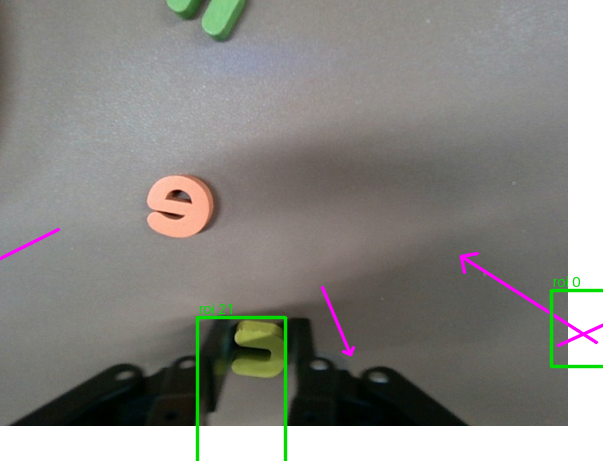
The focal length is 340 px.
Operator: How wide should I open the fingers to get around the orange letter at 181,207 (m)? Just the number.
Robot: 0.03
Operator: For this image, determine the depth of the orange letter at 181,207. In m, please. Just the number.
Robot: 0.14
